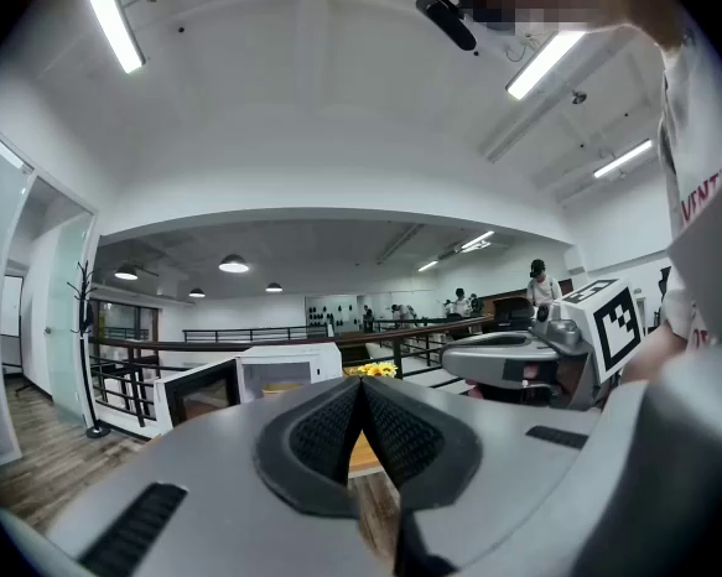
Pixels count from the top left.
Is the point at column 285, row 318 further away from the camera than the microwave located at column 282, row 372? Write 1 for yes and 0 for no. 1
Is the point at column 327, row 199 further away from the camera than the point at column 378, row 113? Write 1 for yes and 0 for no. 0
Is the point at column 487, row 240 further away from the camera than the point at column 487, row 188? Write 1 for yes and 0 for no. 1
Is the point at column 280, row 164 further away from the camera than the point at column 326, row 277? Write 1 for yes and 0 for no. 0
how far away is the microwave located at column 282, row 372 from the point at column 285, row 318 approximately 5.47 m
